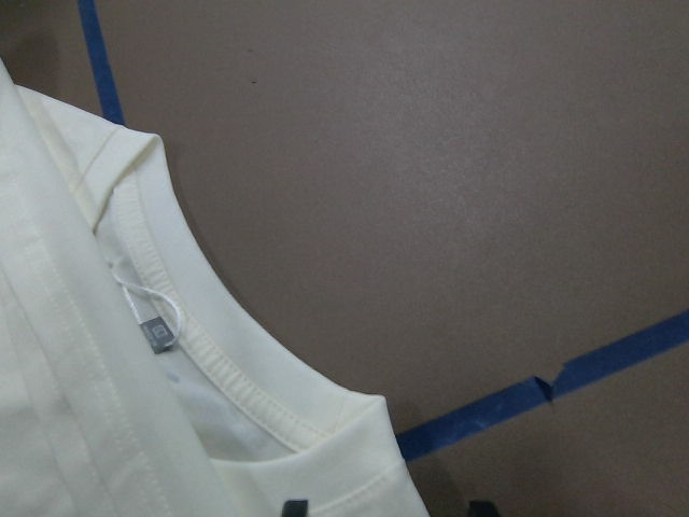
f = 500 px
> what depth is the surface at x=508, y=438 at
Answer in centimeters.
17.5 centimeters
> Estimate how far from the lens the surface at x=395, y=147 is. Answer in centimeters.
22.6 centimeters
> Please identify which of the surface at x=588, y=77 and the surface at x=295, y=363 is nearest the camera.
the surface at x=295, y=363
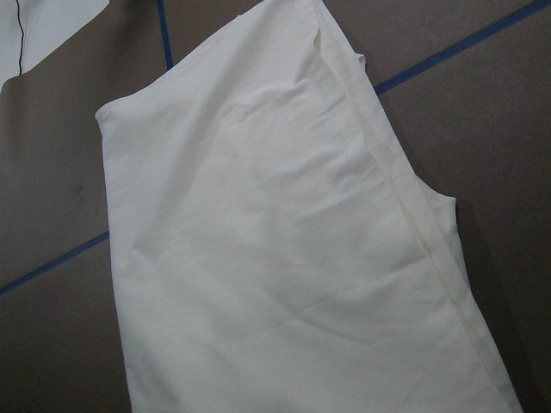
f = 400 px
> what depth is the surface at x=184, y=162 at
Answer in centimeters.
44.5 centimeters
> Estimate how far from the lens the surface at x=481, y=40 is. Answer in centimeters.
32.8 centimeters
> Please identify which of the surface at x=194, y=34 and the surface at x=131, y=379 is nearest the camera.
the surface at x=131, y=379
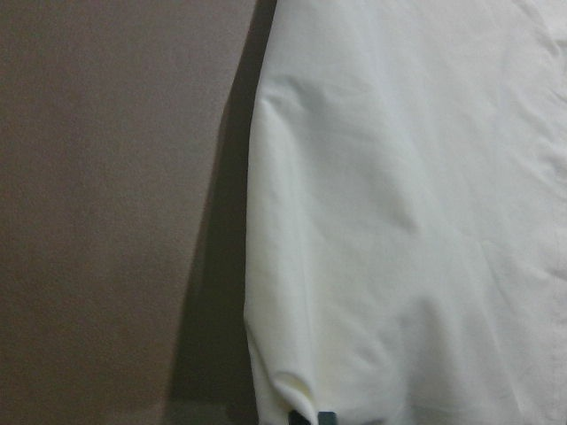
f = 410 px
> what depth is the surface at x=115, y=241 at
Answer in centimeters.
15.5 centimeters
> Estimate how far from the lens the surface at x=508, y=220 is. Answer in centimeters.
29.9 centimeters
> Please identify which of the surface at x=227, y=158 and the surface at x=507, y=255 is nearest the camera.
the surface at x=227, y=158
